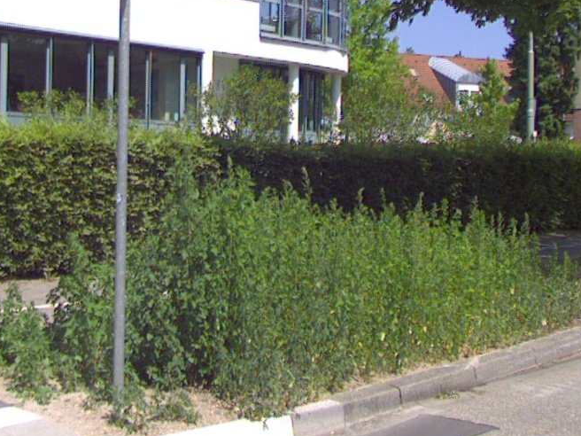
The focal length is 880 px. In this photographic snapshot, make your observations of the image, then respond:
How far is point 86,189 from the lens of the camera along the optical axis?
1002 centimetres

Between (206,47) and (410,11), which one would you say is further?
(206,47)

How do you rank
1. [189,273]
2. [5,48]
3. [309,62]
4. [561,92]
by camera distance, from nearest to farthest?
[189,273] → [5,48] → [309,62] → [561,92]

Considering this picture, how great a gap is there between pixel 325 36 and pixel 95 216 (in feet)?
56.3

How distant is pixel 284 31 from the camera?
81.1 ft

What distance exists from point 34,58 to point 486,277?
747 inches

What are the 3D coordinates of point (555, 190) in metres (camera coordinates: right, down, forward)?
(5.27, -0.59, 19.17)

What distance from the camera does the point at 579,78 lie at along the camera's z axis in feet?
200

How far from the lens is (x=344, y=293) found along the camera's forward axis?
6.72 m

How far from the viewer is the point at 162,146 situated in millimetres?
10969

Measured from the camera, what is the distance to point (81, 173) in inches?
392

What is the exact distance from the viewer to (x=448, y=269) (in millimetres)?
7060

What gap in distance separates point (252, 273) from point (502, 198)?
1242 cm

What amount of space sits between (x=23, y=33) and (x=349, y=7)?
16004 millimetres

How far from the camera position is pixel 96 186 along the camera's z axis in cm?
1010

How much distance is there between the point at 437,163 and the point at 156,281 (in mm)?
10854

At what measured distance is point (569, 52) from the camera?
199 feet

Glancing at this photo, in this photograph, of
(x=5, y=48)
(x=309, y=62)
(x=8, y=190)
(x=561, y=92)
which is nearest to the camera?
(x=8, y=190)

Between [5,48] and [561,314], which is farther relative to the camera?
[5,48]

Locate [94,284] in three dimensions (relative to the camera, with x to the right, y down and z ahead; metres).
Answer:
(-1.43, 0.48, 6.31)

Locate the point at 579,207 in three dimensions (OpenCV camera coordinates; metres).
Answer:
(5.94, -0.24, 19.96)

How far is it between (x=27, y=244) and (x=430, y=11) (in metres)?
5.28

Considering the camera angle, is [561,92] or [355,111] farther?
[561,92]
